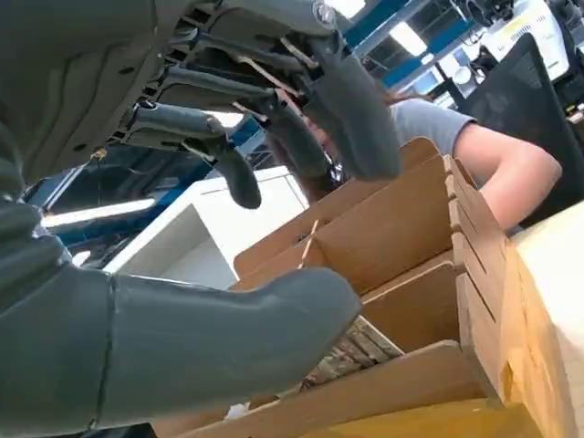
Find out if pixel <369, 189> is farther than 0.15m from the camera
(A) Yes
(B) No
A
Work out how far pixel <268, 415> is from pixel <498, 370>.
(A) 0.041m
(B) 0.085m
B
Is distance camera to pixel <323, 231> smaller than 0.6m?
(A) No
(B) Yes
B
